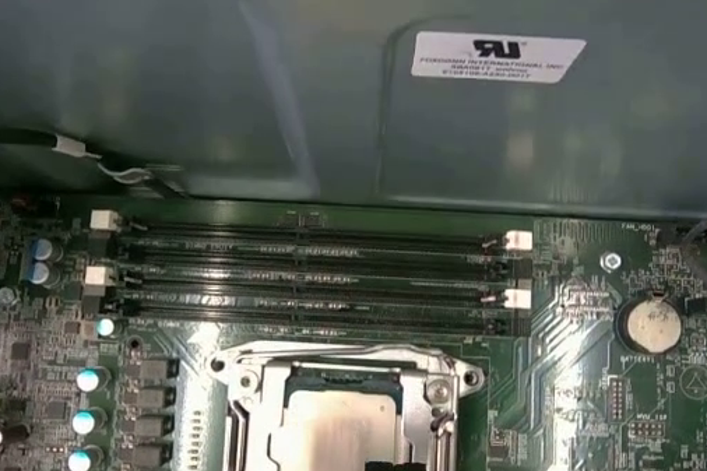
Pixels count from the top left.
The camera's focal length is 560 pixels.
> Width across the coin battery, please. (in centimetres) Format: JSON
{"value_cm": 2.4}
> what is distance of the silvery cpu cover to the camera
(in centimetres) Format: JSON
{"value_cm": 20.1}
